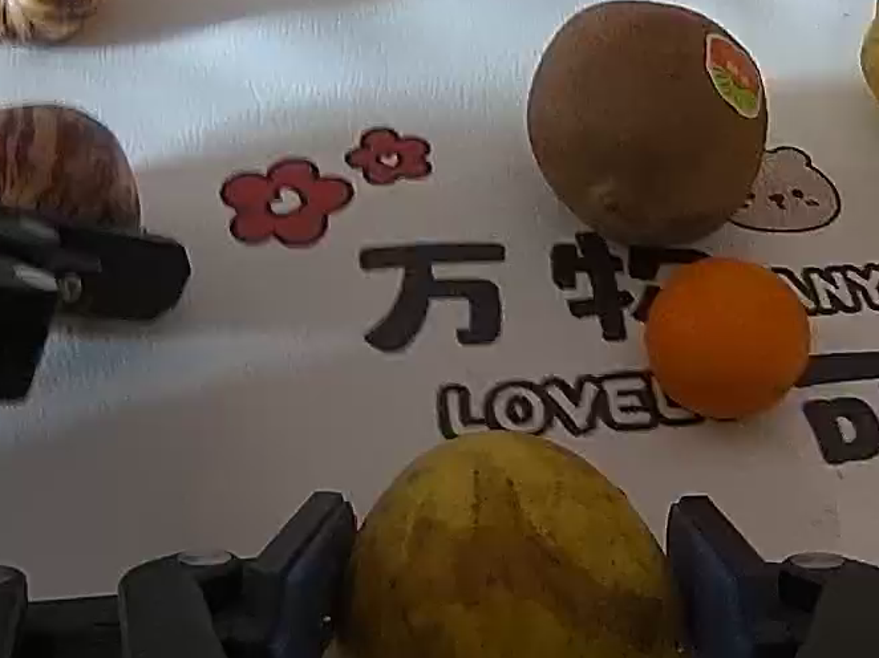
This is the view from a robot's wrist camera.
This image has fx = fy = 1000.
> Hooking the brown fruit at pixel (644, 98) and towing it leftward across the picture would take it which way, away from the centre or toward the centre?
Toward the centre.
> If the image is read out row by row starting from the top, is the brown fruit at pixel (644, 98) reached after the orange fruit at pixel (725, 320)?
No.
